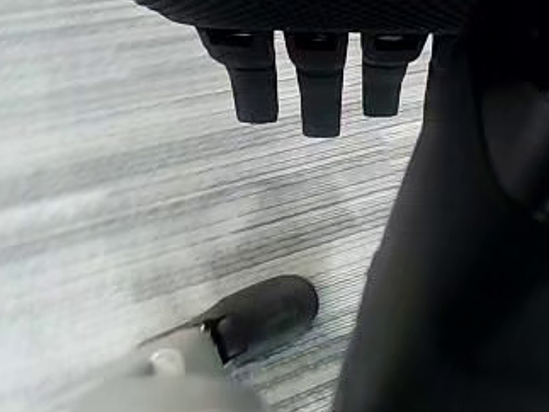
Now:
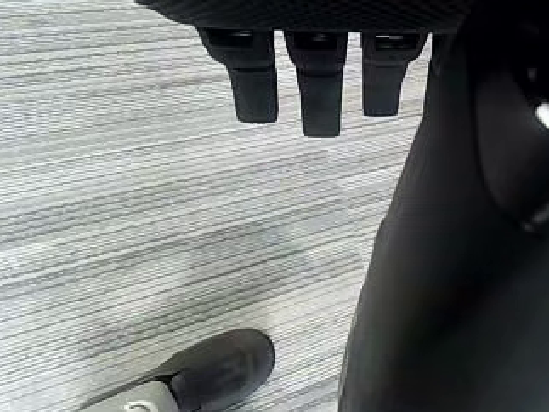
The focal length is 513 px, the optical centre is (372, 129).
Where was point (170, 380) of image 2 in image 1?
[218, 323]
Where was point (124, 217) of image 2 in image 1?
[171, 167]
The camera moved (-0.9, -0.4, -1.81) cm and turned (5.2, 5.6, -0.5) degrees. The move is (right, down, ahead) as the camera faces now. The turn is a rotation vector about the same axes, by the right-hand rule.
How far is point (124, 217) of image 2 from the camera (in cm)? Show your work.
Match in image 1: (171, 167)
Lens distortion: small
Corrected for the turn = (171, 167) rotated by (-5.2, -5.6, 0.5) degrees = (107, 215)
Parallax in x = 107 − 124 = -17 px
Pixels from centre = 107 − 372 = -265 px
Depth = (focal length × move right − pixels from centre × move ahead) ÷ parallax = (513 × (-0.9) − (-265) × (-1.81)) ÷ (-17) = (-461.7 − 479.65) ÷ (-17) = -941.35 ÷ (-17) = 55.4 cm
